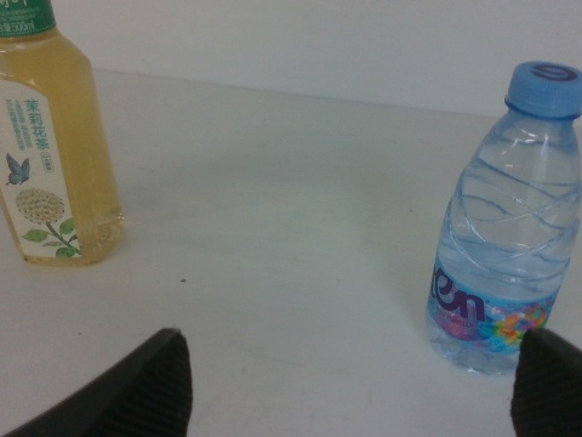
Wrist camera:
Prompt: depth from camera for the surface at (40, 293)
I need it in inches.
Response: It's roughly 14.0 inches from the lens.

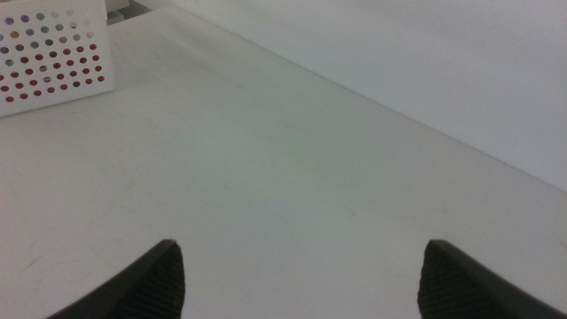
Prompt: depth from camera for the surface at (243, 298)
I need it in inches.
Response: It's roughly 14.5 inches from the lens.

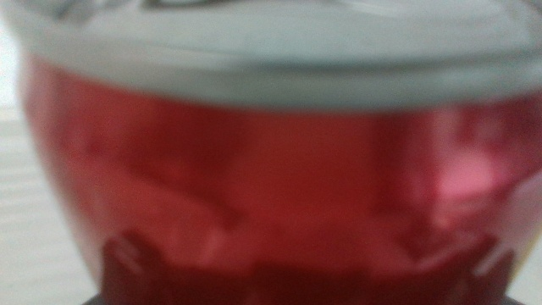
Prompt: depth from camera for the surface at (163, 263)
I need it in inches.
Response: It's roughly 3.6 inches from the lens.

